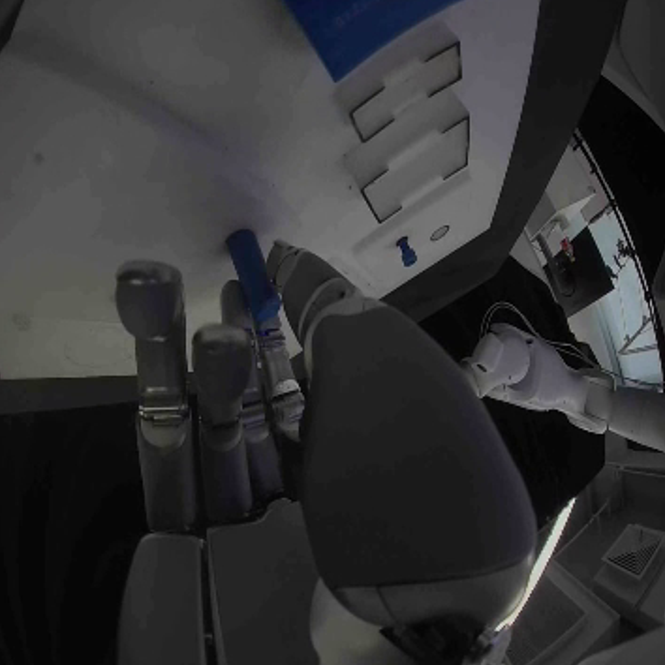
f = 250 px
Operator: What depth would a depth sensor at the camera report for the small blue peg @ (x=247, y=263)? In inches, please. Just the number.
Robot: 4.7
Operator: Figure out the depth difference between point (x=545, y=286) and the closer point (x=438, y=188)
In inches, please. Just the number.
Robot: 38.8
Operator: Between point (x=545, y=286) and the small blue peg @ (x=247, y=263), what's the distance? In inches, please. Just the number.
Robot: 66.3
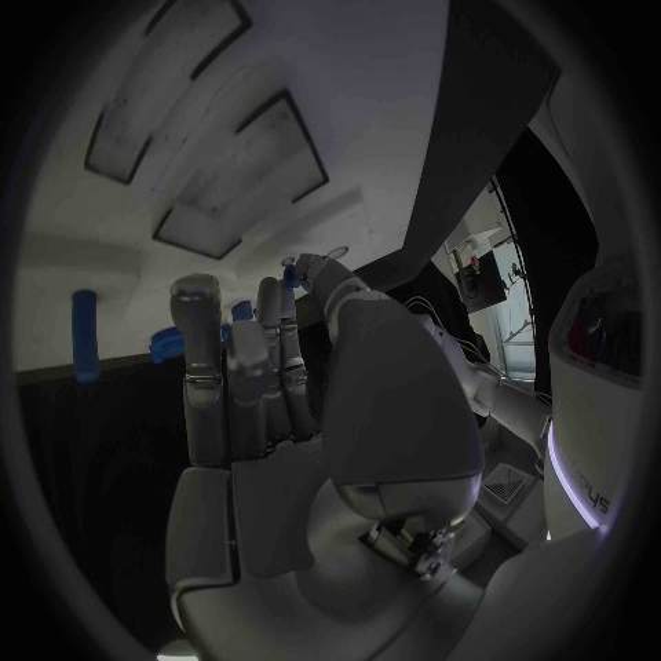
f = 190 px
Operator: What depth would a depth sensor at the camera report for point (x=376, y=201)? In inches, please. Just the number.
Robot: 4.8
Operator: Between point (x=353, y=203) and point (x=382, y=225), what's the distance? In inches, please. Just the number.
Robot: 2.4
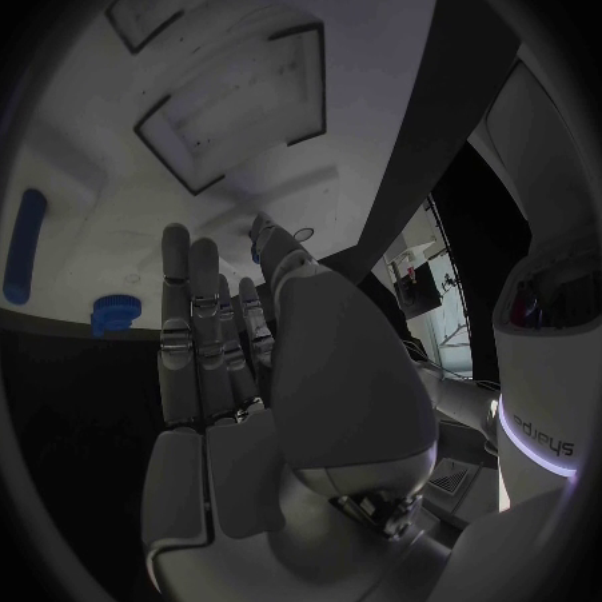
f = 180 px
Operator: What depth would a depth sensor at the camera report for point (x=442, y=403)? In inches, please. Just the number.
Robot: 14.6
Operator: Between point (x=373, y=275) and point (x=342, y=263), what's the distance? In inches, please. Just the number.
Robot: 46.5
